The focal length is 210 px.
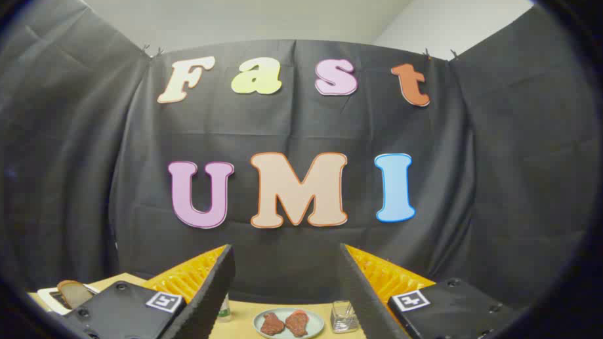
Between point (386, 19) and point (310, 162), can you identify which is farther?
point (386, 19)

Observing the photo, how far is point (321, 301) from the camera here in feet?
2.284

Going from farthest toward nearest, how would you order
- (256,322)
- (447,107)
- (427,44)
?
(427,44) > (447,107) > (256,322)

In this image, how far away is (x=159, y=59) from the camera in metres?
0.872

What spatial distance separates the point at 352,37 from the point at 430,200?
2051 mm

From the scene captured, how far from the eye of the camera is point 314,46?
878 millimetres

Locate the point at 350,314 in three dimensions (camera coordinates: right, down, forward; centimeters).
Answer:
(13.5, 45.1, 44.2)

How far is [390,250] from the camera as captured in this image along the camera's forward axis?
70.9 centimetres

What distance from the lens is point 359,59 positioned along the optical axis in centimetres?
86.5

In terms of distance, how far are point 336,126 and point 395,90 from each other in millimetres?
357

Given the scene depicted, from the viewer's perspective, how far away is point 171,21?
1.215m

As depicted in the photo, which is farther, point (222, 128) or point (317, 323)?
point (222, 128)

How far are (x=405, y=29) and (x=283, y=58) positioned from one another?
1402mm

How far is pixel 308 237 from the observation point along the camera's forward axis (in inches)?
28.93

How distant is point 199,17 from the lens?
127.4 cm

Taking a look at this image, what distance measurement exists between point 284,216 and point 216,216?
9.99 inches

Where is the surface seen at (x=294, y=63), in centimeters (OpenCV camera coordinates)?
(-2.8, -54.1, 84.8)

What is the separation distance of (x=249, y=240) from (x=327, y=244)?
285 millimetres

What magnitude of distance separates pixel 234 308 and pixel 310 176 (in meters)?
0.606

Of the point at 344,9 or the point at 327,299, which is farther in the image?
the point at 344,9

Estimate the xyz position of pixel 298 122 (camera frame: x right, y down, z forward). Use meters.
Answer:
(-0.012, -0.205, 0.797)

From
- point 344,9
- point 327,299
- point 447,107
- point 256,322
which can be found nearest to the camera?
point 256,322

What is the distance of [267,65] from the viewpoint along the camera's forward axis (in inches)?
33.07
